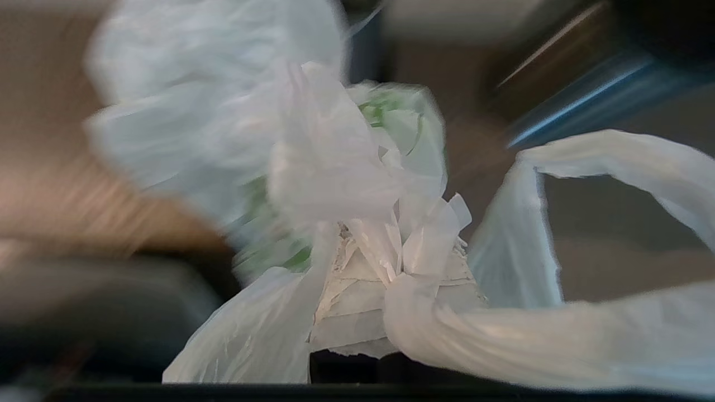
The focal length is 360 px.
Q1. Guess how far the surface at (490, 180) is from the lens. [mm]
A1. 668 mm, roughly.

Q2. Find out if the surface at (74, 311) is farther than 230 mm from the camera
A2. yes

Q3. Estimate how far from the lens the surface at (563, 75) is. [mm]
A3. It's roughly 477 mm from the lens.

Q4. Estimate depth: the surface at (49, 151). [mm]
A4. 689 mm or so.

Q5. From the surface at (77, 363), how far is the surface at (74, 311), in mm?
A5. Estimated: 62 mm.

